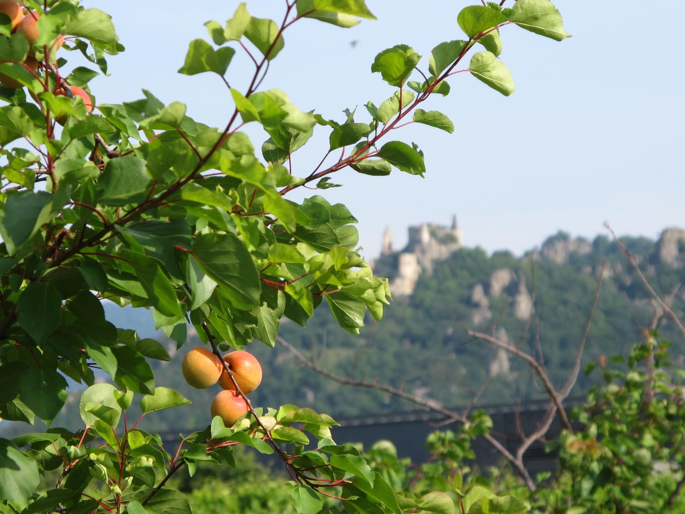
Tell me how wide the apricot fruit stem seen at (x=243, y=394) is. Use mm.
Roughly 4 millimeters.
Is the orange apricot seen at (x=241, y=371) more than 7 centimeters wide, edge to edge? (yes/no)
no
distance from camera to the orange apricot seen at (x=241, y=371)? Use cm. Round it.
Looks like 96 centimeters.
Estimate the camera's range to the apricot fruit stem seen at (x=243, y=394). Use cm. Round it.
About 94 centimeters from the camera.
